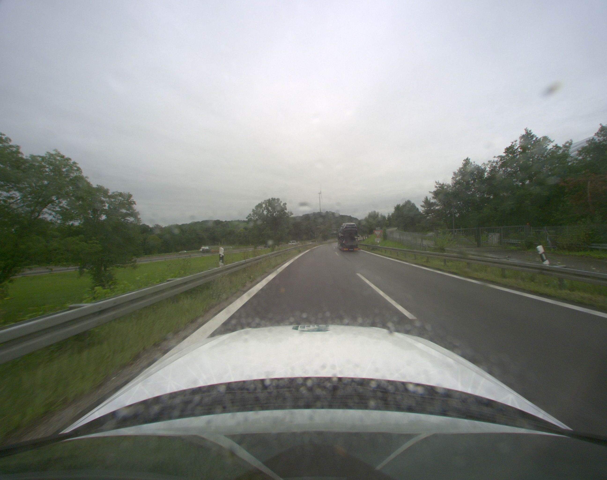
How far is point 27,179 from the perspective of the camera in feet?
59.3

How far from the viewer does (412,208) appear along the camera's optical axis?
66.0 meters

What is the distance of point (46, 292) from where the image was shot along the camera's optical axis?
3337 centimetres

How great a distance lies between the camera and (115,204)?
2757 cm

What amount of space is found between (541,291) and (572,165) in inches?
1276

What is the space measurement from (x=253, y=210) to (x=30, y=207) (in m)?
33.7

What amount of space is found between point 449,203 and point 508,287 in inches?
1432

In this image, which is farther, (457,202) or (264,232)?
(264,232)

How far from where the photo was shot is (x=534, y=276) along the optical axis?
25.9 ft

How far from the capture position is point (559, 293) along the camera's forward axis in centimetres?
613

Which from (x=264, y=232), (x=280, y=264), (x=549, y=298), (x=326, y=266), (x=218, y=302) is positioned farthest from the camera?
(x=264, y=232)

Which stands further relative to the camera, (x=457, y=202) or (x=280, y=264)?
(x=457, y=202)

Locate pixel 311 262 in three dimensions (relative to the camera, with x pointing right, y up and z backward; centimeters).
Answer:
(24, -160, -1566)

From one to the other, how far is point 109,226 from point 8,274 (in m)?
10.0

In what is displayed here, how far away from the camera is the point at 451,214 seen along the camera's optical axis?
38596mm

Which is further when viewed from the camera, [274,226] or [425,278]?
[274,226]

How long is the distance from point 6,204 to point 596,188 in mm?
45076

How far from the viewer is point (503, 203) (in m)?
31.0

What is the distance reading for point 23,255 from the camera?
60.4 ft

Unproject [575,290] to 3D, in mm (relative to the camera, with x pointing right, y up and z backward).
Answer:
(7719, -1471, -6552)

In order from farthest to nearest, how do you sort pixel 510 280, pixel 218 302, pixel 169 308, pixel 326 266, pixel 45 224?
1. pixel 45 224
2. pixel 326 266
3. pixel 510 280
4. pixel 218 302
5. pixel 169 308

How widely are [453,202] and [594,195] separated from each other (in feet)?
71.2

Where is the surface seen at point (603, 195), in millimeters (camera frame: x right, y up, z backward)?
(22852, 3315, -17545)
